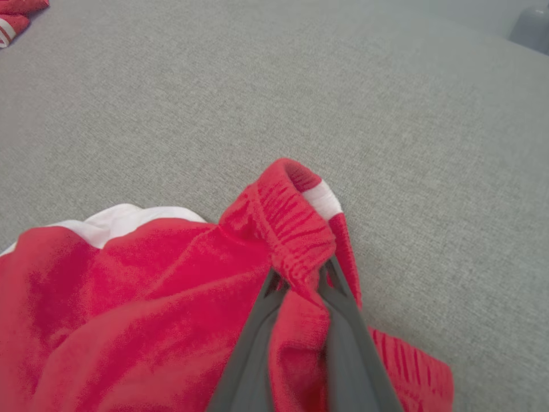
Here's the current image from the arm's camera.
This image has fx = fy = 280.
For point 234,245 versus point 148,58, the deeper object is point 148,58.
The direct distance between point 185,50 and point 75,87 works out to 97 mm.
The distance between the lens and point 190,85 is 220 mm.
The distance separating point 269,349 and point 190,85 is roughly 208 mm.
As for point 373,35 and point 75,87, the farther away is point 75,87.
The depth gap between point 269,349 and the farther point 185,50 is 179 mm.
